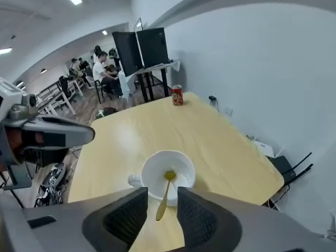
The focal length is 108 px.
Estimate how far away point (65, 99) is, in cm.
266.7
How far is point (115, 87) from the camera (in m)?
2.438
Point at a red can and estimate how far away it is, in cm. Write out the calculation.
Position in the image: (177, 95)
Endpoints: (175, 85), (178, 105)
Apparent size = sqrt((178 - 175)^2 + (105 - 85)^2) = 20 px
Real size ≈ 9.3 cm
Depth = focal length * real size / apparent size = 108 * 9.3 / 20 = 50.2 cm
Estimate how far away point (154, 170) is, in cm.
22.1
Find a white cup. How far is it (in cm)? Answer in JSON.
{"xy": [184, 168], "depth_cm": 21.6}
